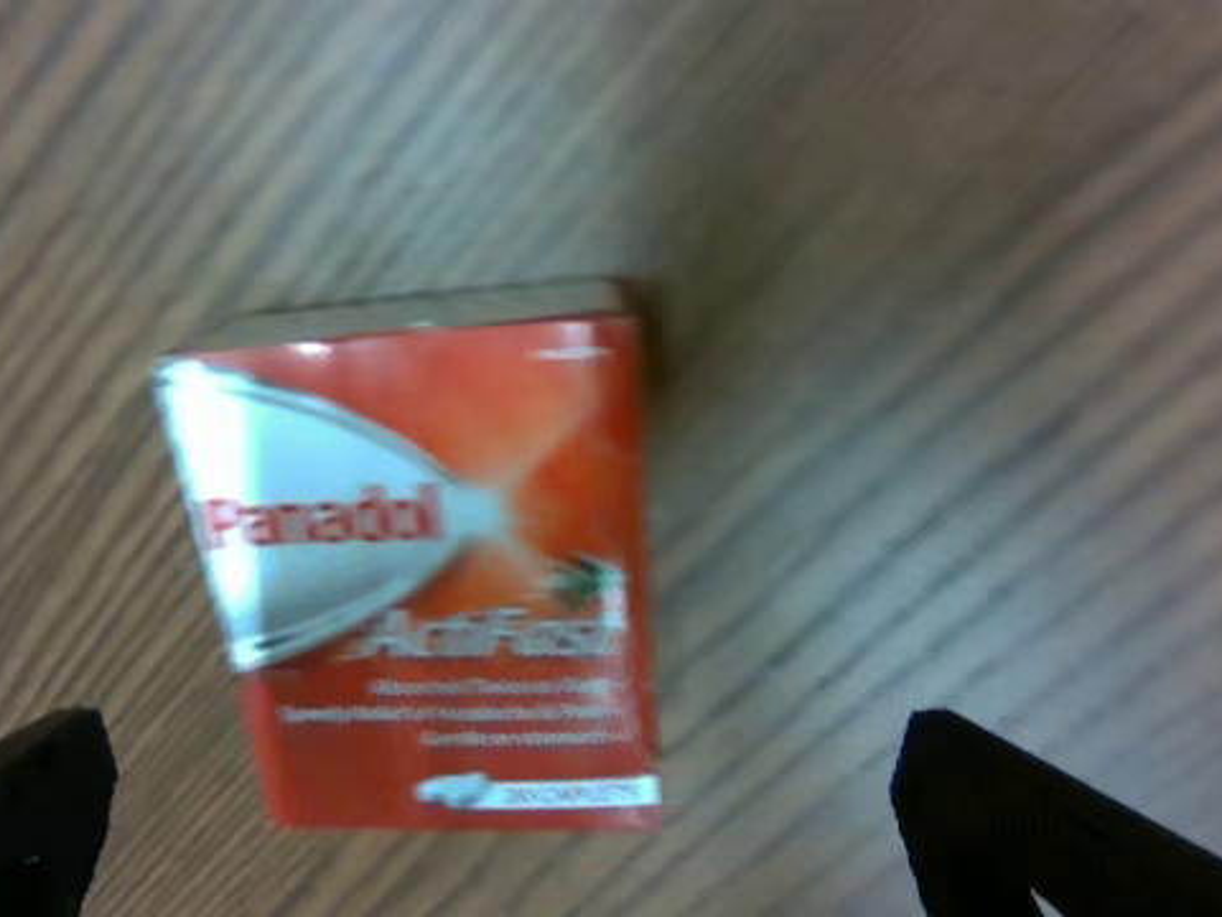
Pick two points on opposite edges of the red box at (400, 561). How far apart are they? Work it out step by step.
Actual size ≈ 6.9 cm
Endpoints: (203, 569), (646, 553)
Apparent size = √((646 − 203)² + (569 − 553)²) = 443 px
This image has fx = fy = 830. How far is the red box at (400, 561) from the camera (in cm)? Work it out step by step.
Depth = focal length × actual size / apparent size = 830 × 6.9 / 443 = 12.9 cm
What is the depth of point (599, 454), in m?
0.116
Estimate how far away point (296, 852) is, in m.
0.188
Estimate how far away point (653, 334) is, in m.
0.142
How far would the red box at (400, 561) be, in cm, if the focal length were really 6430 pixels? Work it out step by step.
Depth = focal length × actual size / apparent size = 6430 × 6.9 / 443 = 100.2 cm
